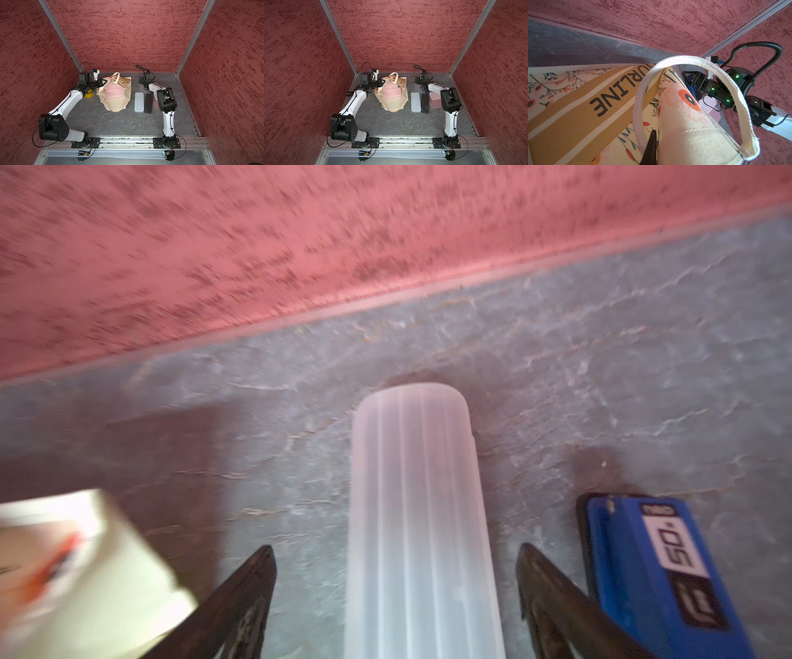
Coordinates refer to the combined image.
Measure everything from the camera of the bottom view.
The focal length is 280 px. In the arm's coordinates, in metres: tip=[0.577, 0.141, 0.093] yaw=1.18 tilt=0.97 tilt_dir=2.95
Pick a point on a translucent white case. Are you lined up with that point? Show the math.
Translucent white case: pixel (412, 506)
Where the gripper would land if lowered straight down: (422, 563)
Offset right in the picture ~ -0.004 m
Offset up in the picture ~ 0.025 m
Picture right, in the arm's axes = (cos(yaw), sin(yaw)) = (cos(1.18), sin(1.18)) = (0.381, 0.925)
Picture up, in the arm's axes = (-sin(yaw), cos(yaw)) = (-0.925, 0.381)
Move = offset right * picture right + offset up * picture up = -0.004 * (0.381, 0.925) + 0.025 * (-0.925, 0.381) = (-0.025, 0.006) m
Goal = tip + move = (0.577, 0.141) + (-0.025, 0.006) = (0.552, 0.147) m
Distance to move = sqrt((-0.025)**2 + 0.006**2) = 0.026 m
Lined up (within 0.02 m)? 0.026 >= 0.02, so no
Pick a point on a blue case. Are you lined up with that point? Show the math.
Blue case: pixel (661, 572)
Where the gripper would land if lowered straight down: (422, 563)
Offset right in the picture ~ 0.094 m
Offset up in the picture ~ -0.002 m
Picture right, in the arm's axes = (cos(yaw), sin(yaw)) = (cos(1.18), sin(1.18)) = (0.381, 0.925)
Picture up, in the arm's axes = (-sin(yaw), cos(yaw)) = (-0.925, 0.381)
Move = offset right * picture right + offset up * picture up = 0.094 * (0.381, 0.925) + (-0.002) * (-0.925, 0.381) = (0.038, 0.086) m
Goal = tip + move = (0.577, 0.141) + (0.038, 0.086) = (0.615, 0.227) m
Distance to move = sqrt(0.038**2 + 0.086**2) = 0.094 m
Lined up (within 0.02 m)? 0.094 >= 0.02, so no
